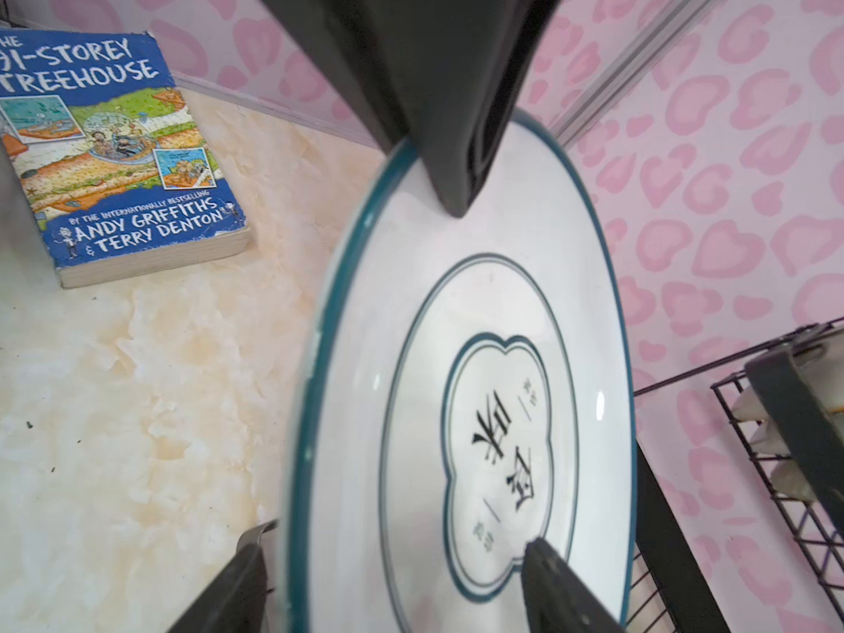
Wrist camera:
Say the book is blown rightward. Does it drift toward the edge or the middle of the image?
The middle.
Is it false that the book sits left of the photo's centre?
No.
